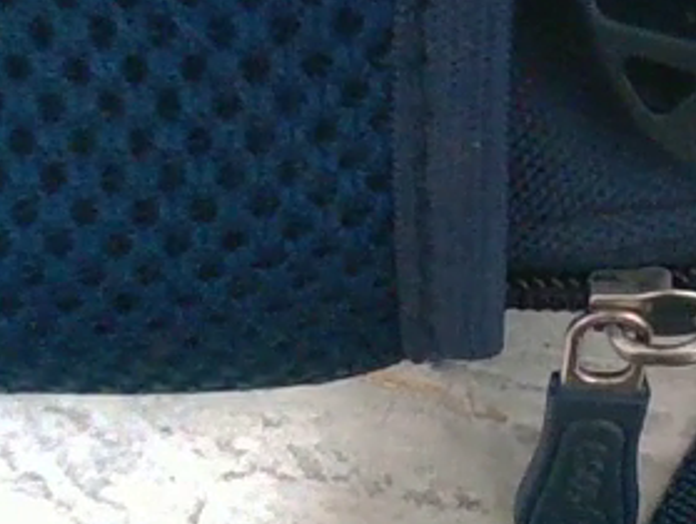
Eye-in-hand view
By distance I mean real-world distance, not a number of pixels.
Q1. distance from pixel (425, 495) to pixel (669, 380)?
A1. 0.032 m

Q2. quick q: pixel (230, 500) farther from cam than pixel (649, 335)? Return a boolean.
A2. true

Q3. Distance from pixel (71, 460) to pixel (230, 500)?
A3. 0.020 m

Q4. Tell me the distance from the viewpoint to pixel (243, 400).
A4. 0.120 m

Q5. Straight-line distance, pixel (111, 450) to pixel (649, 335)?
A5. 0.066 m

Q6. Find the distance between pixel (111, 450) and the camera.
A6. 0.122 m

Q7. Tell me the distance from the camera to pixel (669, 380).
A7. 0.111 m

